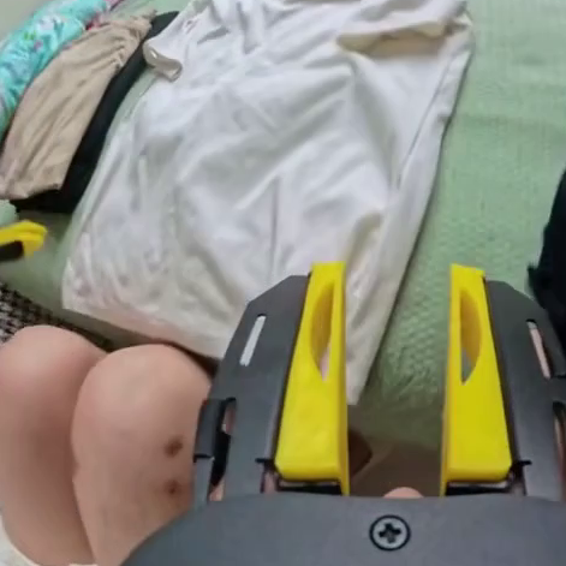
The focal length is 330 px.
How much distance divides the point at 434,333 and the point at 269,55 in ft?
1.16

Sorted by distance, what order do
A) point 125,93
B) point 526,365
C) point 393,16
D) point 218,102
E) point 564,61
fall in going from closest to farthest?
point 526,365
point 564,61
point 393,16
point 218,102
point 125,93

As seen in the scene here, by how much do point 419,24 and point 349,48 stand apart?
0.255 ft

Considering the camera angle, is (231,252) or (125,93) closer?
(231,252)

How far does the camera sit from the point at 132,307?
0.34 m

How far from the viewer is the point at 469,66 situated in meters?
0.23

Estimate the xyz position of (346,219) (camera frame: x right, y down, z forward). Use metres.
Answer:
(0.044, -0.046, 0.235)

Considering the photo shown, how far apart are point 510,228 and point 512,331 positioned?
0.15 meters

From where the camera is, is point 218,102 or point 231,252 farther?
point 218,102

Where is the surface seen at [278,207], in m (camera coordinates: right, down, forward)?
(-0.005, -0.061, 0.273)

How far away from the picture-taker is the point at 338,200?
0.24 m

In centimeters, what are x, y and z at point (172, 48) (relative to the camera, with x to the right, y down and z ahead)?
(-19.5, -34.1, 44.3)

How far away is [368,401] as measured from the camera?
0.22m

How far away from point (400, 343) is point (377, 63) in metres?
0.25

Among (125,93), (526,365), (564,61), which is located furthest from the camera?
(125,93)

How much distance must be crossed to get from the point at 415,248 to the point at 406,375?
0.09 meters

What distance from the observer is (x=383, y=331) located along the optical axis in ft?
0.68

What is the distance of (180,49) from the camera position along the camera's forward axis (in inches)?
17.58

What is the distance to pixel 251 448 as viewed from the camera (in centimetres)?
6.8

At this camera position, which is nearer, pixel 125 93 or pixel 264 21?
pixel 264 21

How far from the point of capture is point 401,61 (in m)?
0.25

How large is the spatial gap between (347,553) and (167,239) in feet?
1.07

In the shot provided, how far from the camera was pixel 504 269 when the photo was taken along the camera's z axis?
0.574ft
